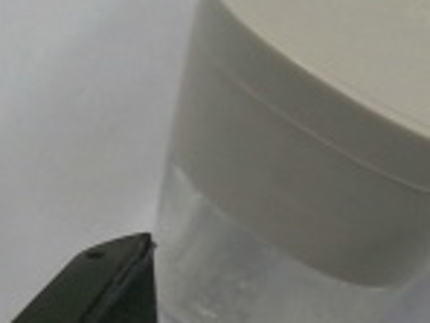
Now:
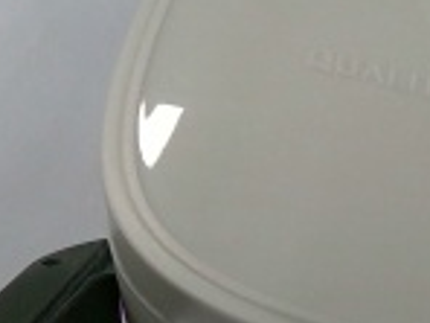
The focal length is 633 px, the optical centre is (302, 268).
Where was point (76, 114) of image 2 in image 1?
[108, 58]
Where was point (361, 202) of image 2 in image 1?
[346, 18]
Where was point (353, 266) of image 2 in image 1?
[338, 45]
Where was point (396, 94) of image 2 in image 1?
out of view
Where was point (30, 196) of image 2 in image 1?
[63, 108]
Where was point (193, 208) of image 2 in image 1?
[246, 0]
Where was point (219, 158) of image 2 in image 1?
out of view
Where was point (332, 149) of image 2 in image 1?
out of view
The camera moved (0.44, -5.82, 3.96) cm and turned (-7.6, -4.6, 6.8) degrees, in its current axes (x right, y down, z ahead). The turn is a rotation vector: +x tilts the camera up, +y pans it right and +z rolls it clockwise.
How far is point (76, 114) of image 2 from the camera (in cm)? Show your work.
In image 1: (108, 58)
Lens distortion: small
With the camera's turn undone = (108, 58) rotated by (7.6, 4.6, -6.8) degrees = (125, -11)
Shift in y = -11 - 114 = -125 px
Pixels from centre = -11 - 268 = -279 px
Depth = (focal length * move down - pixels from centre * move ahead) / shift = (633 * (-5.82) - (-279) * 3.96) / (-125) = (-3684.06 - (-1104.84)) / (-125) = -2579.22 / (-125) = 20.6 cm
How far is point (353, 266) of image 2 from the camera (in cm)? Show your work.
In image 1: (338, 45)
Lens distortion: small
With the camera's turn undone = (338, 45) rotated by (7.6, 4.6, -6.8) degrees = (359, -62)
Shift in y = -62 - 266 = -328 px
Pixels from centre = -62 - 268 = -330 px
Depth = (focal length * move down - pixels from centre * move ahead) / shift = (633 * (-5.82) - (-330) * 3.96) / (-328) = (-3684.06 - (-1306.8)) / (-328) = -2377.26 / (-328) = 7.2 cm
